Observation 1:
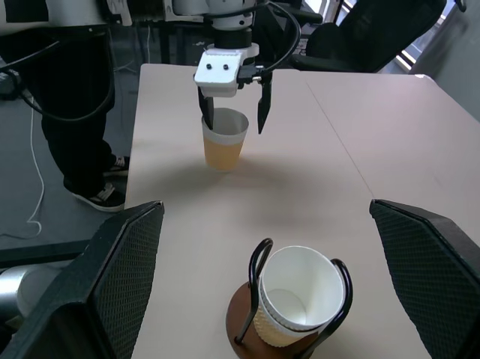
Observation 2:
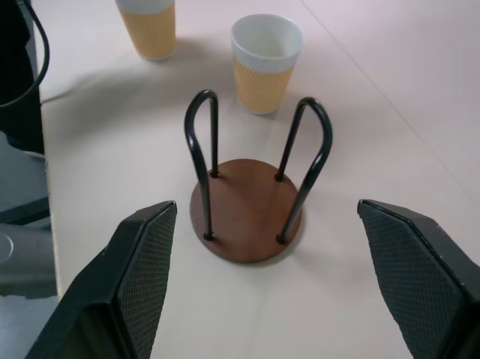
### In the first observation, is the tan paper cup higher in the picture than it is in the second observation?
No.

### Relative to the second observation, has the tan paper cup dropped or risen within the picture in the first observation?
Dropped.

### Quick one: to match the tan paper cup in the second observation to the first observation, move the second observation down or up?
Down.

